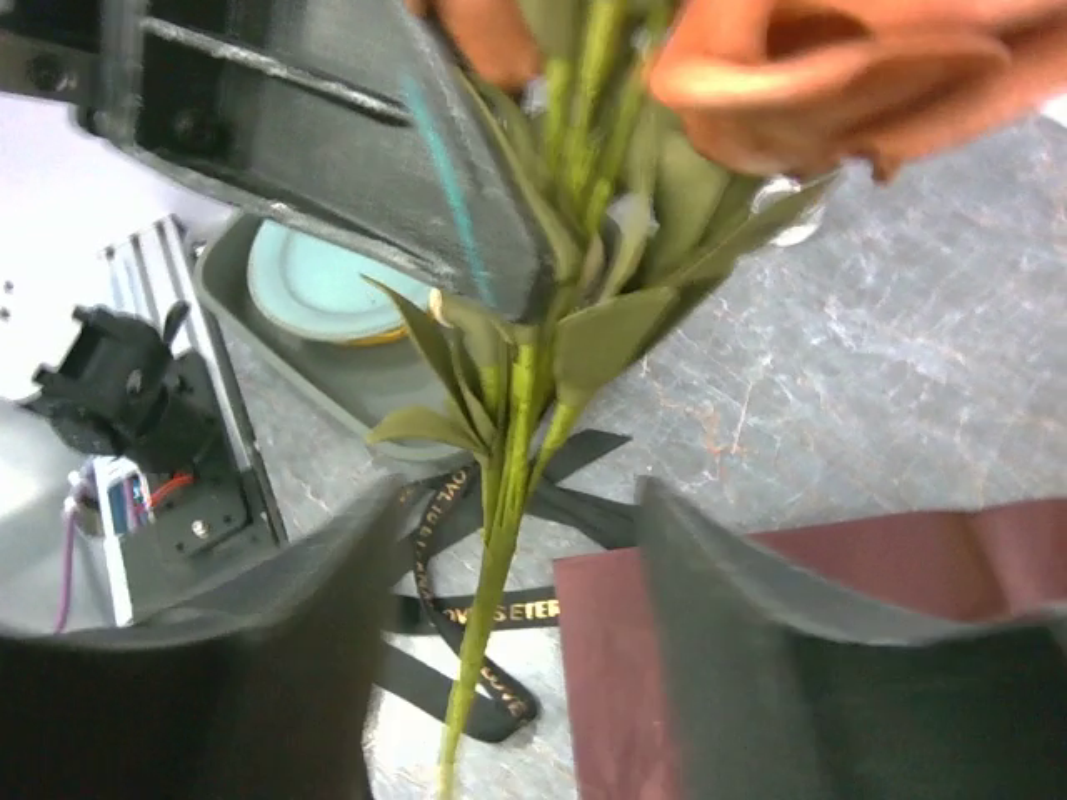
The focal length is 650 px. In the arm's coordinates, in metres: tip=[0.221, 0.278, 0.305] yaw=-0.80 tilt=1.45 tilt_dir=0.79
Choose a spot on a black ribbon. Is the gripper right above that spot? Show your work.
Black ribbon: pixel (450, 517)
Where the gripper would land: (522, 492)
Offset right in the picture ~ -0.112 m
Offset up in the picture ~ 0.121 m (as if seen from straight overhead; perspective puts the point's pixel below the landing spot)
Picture right, in the arm's axes = (cos(yaw), sin(yaw)) = (cos(-0.80), sin(-0.80)) = (0.697, -0.717)
Picture up, in the arm's axes = (-sin(yaw), cos(yaw)) = (0.717, 0.697)
Move = offset right * picture right + offset up * picture up = -0.112 * (0.697, -0.717) + 0.121 * (0.717, 0.697) = (0.009, 0.165) m
New position = tip + move = (0.221, 0.278) + (0.009, 0.165) = (0.230, 0.443) m
Length of the move = sqrt(0.009**2 + 0.165**2) = 0.165 m
Lined up (within 0.02 m)? 0.165 >= 0.02, so no
